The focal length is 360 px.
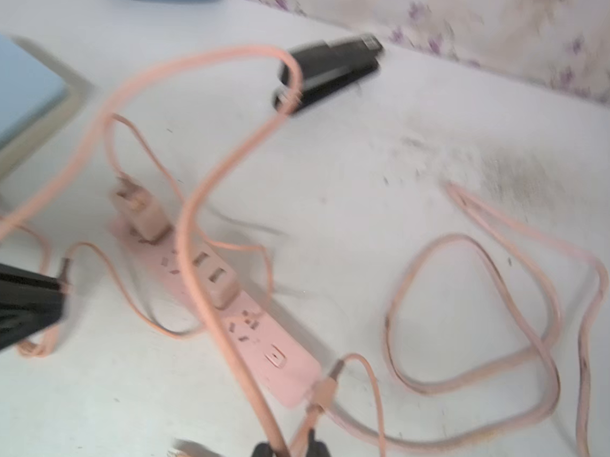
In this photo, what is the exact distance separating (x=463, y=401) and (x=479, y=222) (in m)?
0.185

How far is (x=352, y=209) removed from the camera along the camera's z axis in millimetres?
404

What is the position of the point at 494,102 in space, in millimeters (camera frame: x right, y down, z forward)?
(250, -153, 506)

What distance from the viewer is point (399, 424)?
1.029ft

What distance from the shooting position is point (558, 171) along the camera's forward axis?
46.8 cm

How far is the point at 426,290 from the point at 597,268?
200mm

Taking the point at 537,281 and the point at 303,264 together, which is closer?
the point at 303,264

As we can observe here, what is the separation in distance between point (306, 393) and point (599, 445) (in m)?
0.277

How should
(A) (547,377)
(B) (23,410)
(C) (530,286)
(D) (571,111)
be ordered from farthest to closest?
(D) (571,111)
(C) (530,286)
(A) (547,377)
(B) (23,410)

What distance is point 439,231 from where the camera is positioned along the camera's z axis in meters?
0.406

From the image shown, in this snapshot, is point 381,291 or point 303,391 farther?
point 381,291

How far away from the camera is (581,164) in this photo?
478 millimetres

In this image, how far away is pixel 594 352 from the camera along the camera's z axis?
36.8 cm

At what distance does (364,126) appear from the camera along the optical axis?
1.501 feet

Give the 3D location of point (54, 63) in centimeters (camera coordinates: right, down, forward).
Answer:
(-30.3, -18.4, 43.4)

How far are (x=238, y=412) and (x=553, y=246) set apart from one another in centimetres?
37.8

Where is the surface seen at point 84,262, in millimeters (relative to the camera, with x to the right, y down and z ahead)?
(-214, 32, 336)

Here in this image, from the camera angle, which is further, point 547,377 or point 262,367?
point 547,377

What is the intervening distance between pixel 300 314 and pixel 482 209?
240mm

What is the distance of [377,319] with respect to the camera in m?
0.353

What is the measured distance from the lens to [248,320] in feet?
1.011

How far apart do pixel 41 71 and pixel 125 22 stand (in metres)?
0.142

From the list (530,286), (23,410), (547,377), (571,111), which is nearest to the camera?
(23,410)
